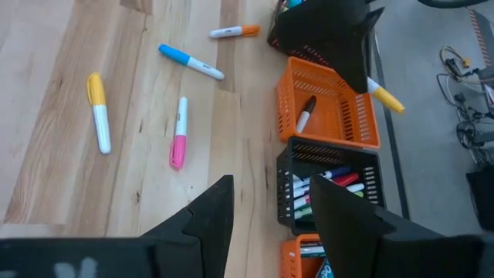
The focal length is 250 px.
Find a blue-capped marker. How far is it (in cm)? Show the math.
Pixel: (170, 52)
Endpoints: (159, 46), (222, 78)
Size in pixels = sqrt((222 - 159)**2 + (78 - 46)**2) = 71 px
Real size ~ 8.7 cm
Distance from the camera = focal length * real size / size in pixels = 250 * 8.7 / 71 = 30.6 cm
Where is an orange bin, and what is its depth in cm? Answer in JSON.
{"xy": [342, 124], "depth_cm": 41.5}
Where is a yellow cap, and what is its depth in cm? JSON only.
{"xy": [95, 83], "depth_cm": 26.3}
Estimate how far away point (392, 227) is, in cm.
6.1
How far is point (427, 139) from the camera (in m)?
2.034
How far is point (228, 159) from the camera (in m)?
0.314
